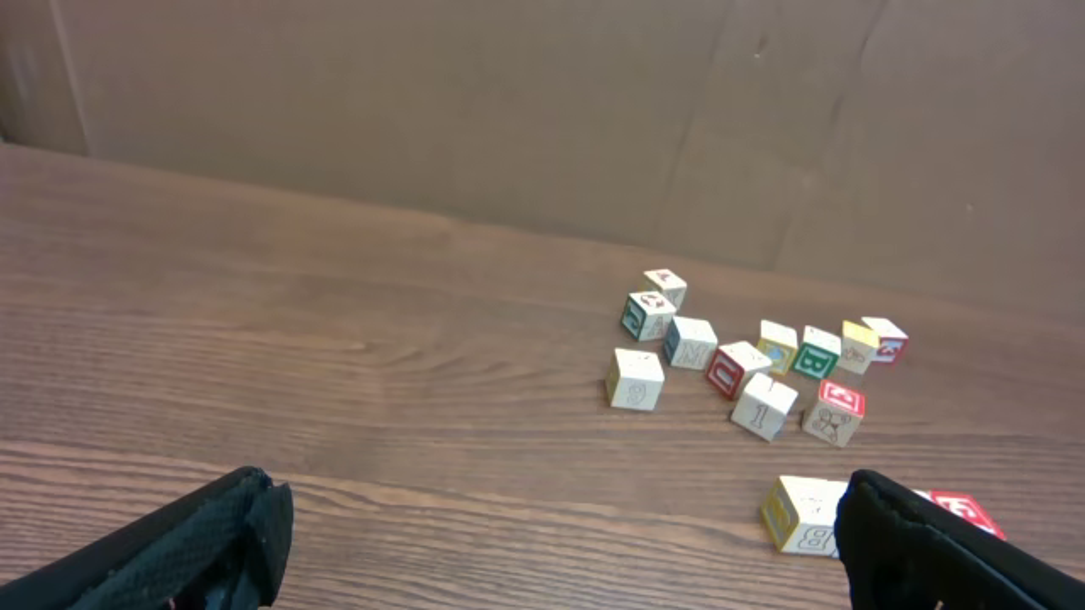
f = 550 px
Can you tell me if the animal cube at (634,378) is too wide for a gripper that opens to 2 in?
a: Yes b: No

b

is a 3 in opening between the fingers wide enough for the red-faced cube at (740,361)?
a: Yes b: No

a

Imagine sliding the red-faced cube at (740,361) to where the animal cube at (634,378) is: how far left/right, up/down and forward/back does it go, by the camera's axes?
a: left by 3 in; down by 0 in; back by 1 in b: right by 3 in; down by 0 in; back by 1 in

a

